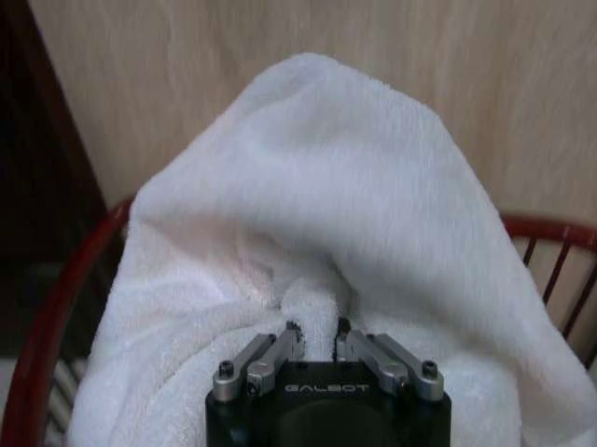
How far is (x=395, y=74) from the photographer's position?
0.710ft

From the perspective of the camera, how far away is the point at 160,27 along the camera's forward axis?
0.689 ft

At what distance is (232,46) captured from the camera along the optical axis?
0.700 ft

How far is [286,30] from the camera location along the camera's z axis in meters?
0.21
